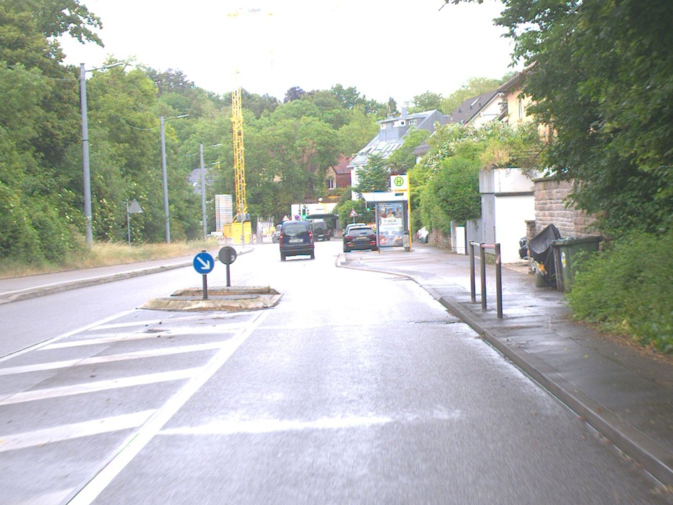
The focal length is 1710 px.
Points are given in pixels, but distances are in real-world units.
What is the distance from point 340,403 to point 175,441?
106 inches

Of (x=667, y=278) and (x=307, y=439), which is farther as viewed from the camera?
(x=667, y=278)

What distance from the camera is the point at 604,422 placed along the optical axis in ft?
41.3

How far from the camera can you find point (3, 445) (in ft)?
39.0

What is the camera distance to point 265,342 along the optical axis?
22.1 meters

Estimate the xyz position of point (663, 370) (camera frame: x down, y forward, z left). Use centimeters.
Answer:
(107, 1558, -299)

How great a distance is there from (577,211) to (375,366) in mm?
19808

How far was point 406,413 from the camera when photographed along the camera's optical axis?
545 inches

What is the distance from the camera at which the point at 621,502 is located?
9.39 m

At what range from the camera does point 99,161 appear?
7483 cm

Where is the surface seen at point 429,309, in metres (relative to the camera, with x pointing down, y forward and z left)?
(0.99, 29.72, -1.61)

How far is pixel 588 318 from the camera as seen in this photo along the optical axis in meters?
22.8

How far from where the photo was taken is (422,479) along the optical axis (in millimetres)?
10333

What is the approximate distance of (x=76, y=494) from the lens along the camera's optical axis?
967 centimetres

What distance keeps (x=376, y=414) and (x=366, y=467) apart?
2957 mm

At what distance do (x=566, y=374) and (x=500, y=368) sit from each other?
2.02m

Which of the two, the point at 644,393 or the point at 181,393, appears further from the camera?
the point at 181,393

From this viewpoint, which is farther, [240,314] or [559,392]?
[240,314]

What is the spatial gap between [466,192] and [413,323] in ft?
140

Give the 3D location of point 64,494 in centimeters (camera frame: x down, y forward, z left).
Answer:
(136, 975, 154)

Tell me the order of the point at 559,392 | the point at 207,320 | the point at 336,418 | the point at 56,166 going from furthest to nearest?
the point at 56,166
the point at 207,320
the point at 559,392
the point at 336,418

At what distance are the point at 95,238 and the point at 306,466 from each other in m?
60.1

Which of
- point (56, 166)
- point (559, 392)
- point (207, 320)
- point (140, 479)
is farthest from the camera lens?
point (56, 166)
